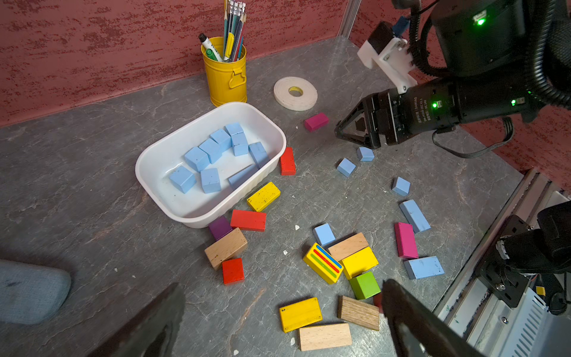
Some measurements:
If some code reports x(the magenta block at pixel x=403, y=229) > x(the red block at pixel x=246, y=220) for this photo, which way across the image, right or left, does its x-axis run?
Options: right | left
right

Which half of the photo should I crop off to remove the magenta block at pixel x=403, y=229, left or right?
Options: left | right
right

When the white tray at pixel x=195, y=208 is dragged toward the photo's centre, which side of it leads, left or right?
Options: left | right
right

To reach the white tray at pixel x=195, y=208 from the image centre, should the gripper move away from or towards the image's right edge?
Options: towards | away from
away from

